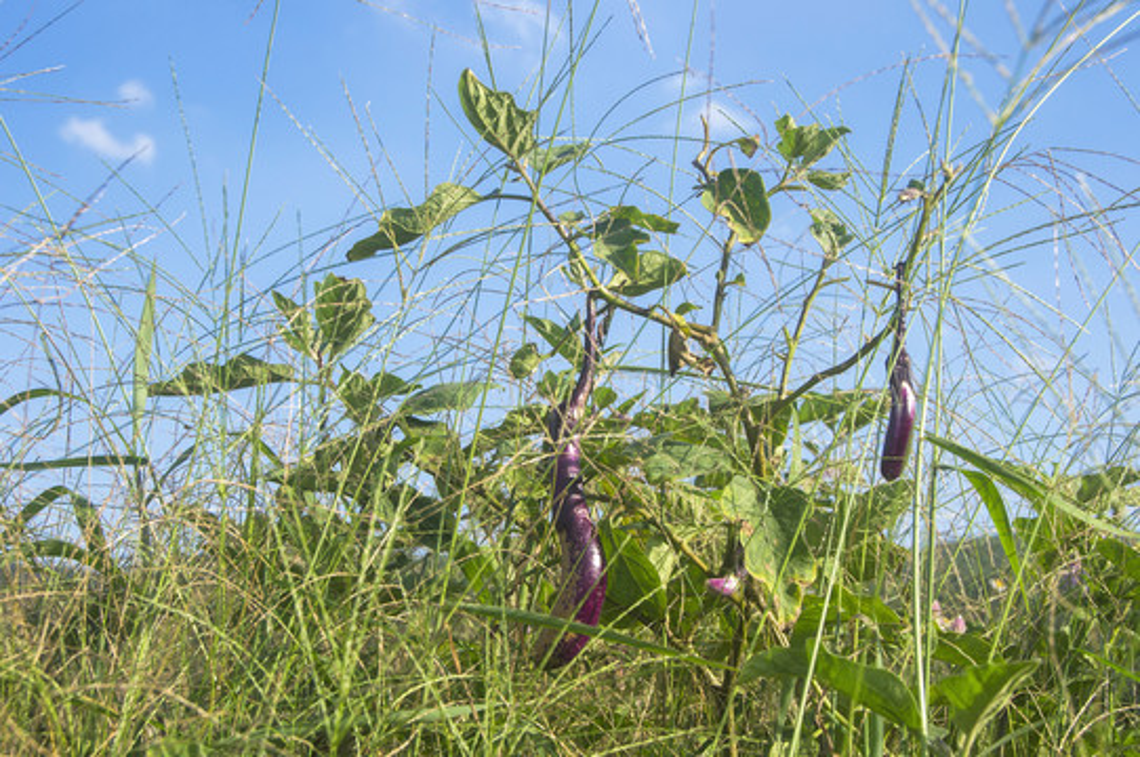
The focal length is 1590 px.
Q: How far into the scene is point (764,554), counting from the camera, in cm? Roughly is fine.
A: 136
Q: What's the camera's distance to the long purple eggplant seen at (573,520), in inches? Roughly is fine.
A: 57
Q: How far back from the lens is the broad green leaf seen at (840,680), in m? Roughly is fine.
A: 1.20
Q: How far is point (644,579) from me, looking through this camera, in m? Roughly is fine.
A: 1.52
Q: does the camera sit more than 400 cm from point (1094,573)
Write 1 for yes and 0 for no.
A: 0
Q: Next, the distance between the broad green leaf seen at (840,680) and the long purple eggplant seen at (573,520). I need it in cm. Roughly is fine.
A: 33
